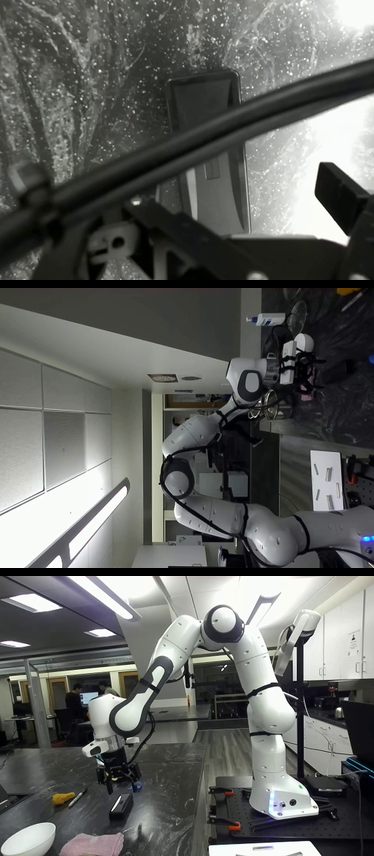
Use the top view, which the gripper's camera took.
Prompt: Along the camera's depth axis, how much farther is pixel [183, 99] than pixel [326, 266]? (Unit: mm) Just the number.
Response: 125

Prompt: Along the camera's depth axis, how much farther is pixel [252, 180] than pixel [93, 204]? (Unit: mm) Just the number.
Response: 158

Prompt: What is the depth value of pixel [169, 125]? (Unit: mm) Just the number.
Response: 214

